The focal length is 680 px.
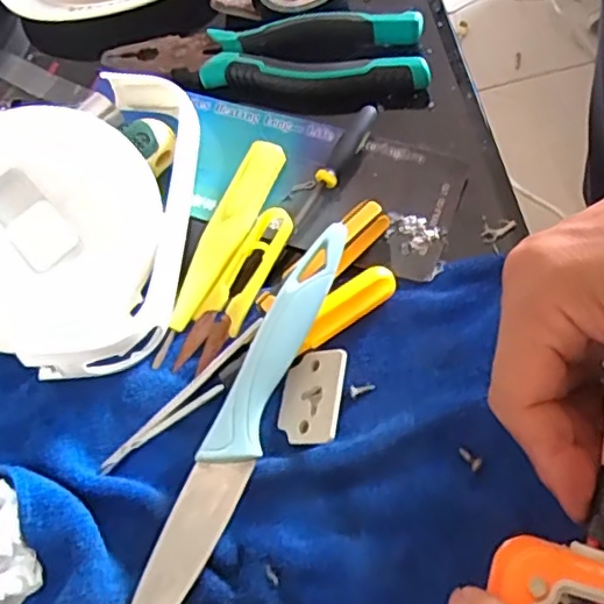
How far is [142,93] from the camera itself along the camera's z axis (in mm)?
384

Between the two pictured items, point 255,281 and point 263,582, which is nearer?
point 263,582

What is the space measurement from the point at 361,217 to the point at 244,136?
9.7cm

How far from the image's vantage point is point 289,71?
0.385m

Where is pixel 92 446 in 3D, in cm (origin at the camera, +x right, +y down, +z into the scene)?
(-9.1, 6.2, 32.1)

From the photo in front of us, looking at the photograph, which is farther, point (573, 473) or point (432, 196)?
point (432, 196)

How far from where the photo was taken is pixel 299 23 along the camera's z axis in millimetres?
399

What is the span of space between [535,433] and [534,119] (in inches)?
29.59

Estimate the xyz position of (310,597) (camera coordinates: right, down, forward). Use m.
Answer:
(0.005, 0.113, 0.283)

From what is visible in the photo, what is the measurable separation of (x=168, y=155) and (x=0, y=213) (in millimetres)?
86

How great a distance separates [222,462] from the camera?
0.964 ft

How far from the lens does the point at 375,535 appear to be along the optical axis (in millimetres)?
287

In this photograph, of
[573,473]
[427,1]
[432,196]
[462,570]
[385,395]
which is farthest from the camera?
[427,1]

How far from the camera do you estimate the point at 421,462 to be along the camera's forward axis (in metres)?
0.293

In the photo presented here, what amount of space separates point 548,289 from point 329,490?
0.432 feet

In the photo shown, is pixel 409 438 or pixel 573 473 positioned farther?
pixel 409 438

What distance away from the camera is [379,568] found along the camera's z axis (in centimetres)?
28.2

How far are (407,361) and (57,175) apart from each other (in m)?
0.192

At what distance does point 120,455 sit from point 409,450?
0.414ft

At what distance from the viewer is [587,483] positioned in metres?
0.229

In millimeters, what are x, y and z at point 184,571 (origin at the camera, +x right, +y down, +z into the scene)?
(-44, 103, 285)

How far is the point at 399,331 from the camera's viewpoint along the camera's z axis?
1.053 feet

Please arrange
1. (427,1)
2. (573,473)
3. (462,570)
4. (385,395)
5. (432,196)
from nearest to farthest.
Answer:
(573,473), (462,570), (385,395), (432,196), (427,1)
